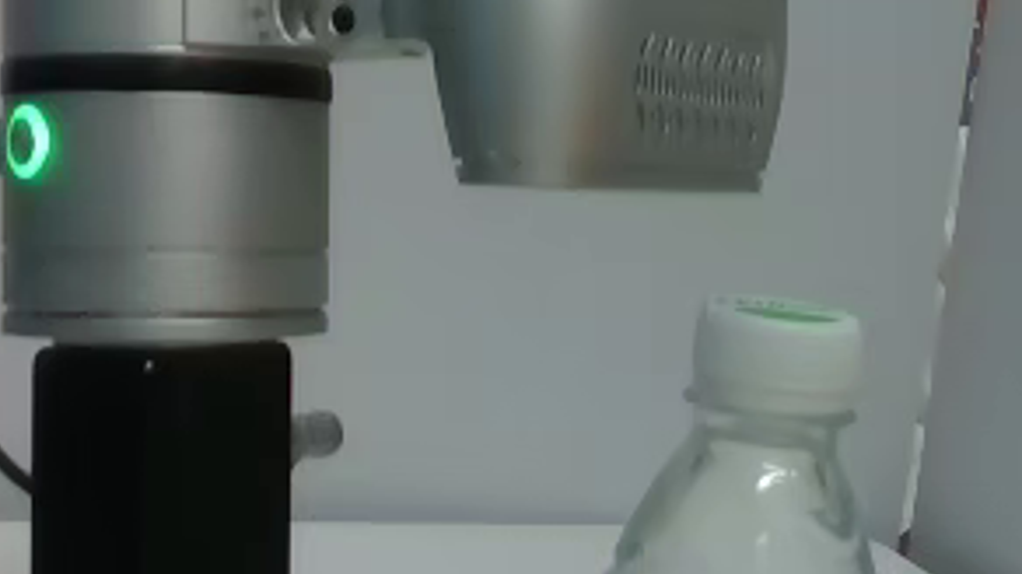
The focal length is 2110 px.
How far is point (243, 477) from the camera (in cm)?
32.8
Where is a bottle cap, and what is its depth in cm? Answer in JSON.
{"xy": [764, 351], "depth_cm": 39.2}
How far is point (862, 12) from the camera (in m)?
0.898
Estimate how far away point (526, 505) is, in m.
0.887
